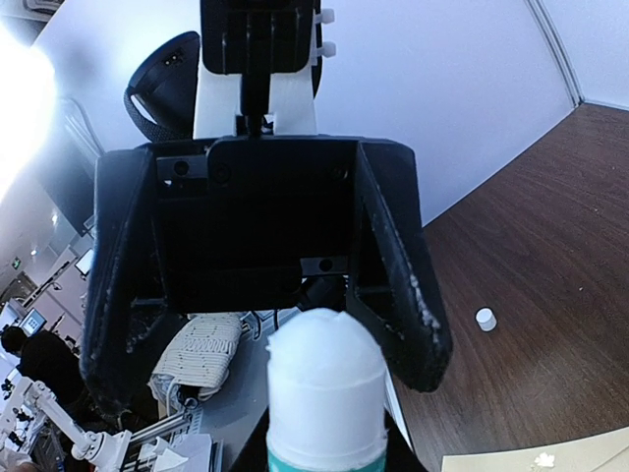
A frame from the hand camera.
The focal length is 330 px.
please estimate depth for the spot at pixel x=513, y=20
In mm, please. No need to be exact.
564 millimeters.
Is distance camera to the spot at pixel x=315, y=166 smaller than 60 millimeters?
No.
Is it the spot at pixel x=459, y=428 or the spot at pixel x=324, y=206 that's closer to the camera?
The spot at pixel x=324, y=206.
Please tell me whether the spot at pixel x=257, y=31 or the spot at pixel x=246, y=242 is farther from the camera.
The spot at pixel x=246, y=242.
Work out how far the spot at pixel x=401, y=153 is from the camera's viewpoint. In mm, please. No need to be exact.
106 millimeters.
